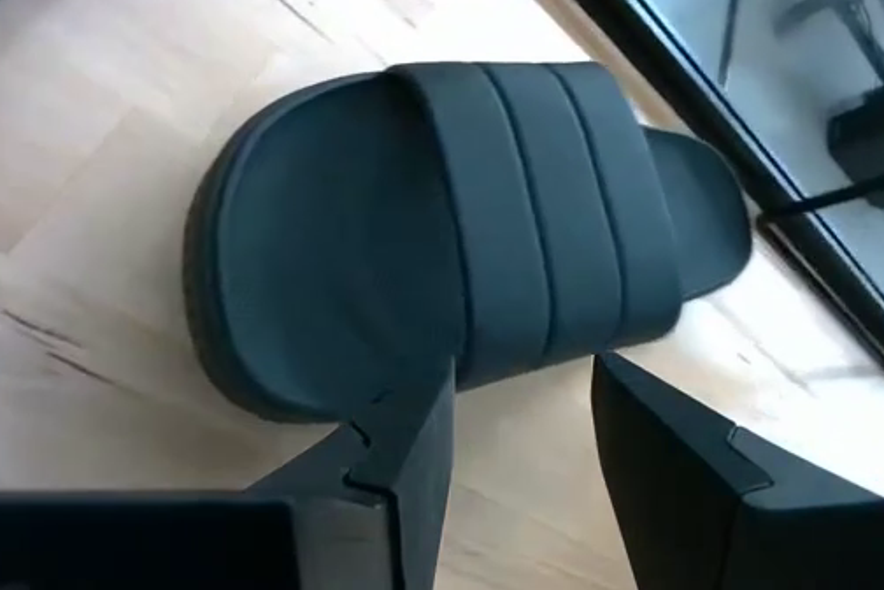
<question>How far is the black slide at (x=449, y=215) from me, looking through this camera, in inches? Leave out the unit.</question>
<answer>5.4</answer>
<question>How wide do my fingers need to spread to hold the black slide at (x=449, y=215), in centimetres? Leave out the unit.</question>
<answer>8.3</answer>
